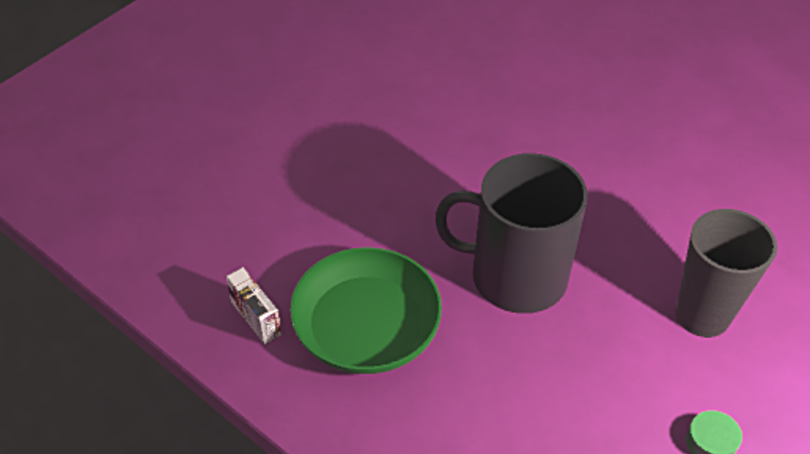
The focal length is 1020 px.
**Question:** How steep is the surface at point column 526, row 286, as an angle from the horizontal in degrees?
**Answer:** 90

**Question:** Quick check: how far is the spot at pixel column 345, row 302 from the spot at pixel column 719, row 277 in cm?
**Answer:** 31.1

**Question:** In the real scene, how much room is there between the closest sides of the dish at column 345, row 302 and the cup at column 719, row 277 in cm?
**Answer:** 20.0

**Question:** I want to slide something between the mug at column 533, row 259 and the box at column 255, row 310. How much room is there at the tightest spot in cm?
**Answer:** 15.6

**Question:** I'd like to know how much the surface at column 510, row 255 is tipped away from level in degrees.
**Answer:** 90

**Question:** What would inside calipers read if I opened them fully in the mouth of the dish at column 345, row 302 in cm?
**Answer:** 12.3

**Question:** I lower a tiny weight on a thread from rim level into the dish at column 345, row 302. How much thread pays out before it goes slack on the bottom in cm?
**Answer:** 2.2

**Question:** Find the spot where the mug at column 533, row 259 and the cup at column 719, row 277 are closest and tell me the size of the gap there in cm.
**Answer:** 8.4

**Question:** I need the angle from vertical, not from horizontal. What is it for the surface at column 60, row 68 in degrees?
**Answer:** 90

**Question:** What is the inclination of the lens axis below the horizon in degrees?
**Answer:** 49

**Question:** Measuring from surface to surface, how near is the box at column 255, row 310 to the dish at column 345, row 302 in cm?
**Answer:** 1.0

